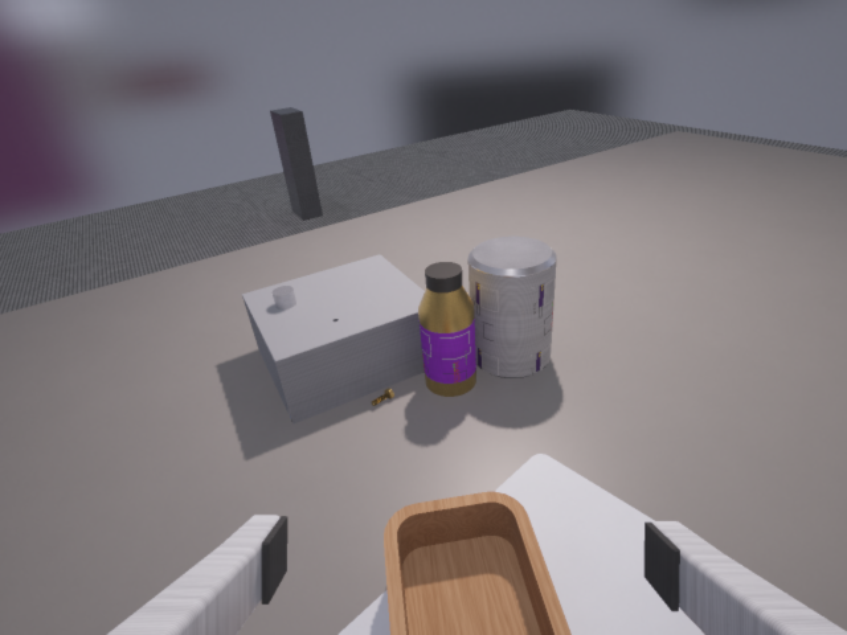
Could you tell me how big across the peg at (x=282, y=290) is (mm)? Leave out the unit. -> 19
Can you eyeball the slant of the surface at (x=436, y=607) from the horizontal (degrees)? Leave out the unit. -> 0
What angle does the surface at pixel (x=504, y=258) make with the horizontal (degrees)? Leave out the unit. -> 0
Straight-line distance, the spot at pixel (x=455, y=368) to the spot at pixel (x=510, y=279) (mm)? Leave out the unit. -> 88
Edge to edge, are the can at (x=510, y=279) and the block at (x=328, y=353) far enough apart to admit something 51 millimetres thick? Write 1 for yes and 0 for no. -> 0
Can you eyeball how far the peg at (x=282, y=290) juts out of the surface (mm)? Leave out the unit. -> 15
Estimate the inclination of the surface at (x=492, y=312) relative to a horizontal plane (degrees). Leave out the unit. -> 90
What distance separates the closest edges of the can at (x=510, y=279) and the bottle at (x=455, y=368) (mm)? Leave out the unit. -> 5
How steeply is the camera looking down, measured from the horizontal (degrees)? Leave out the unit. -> 31
